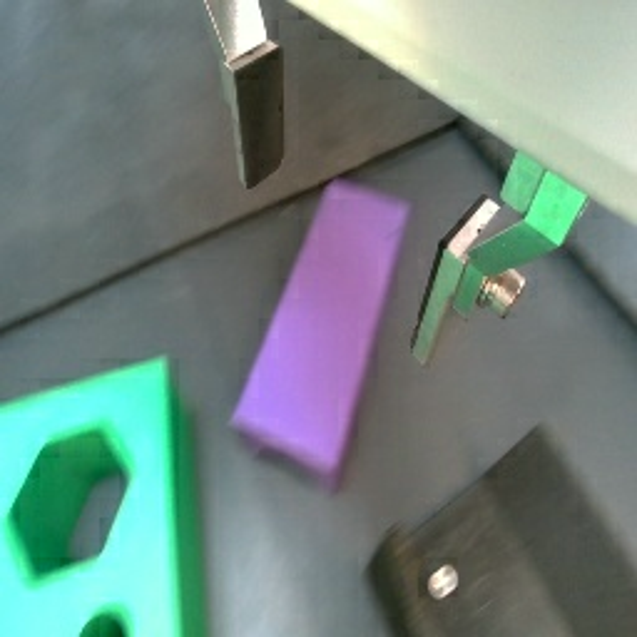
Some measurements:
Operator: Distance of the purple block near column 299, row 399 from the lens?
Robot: 21.0 centimeters
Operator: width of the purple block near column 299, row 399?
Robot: 5.7 centimeters
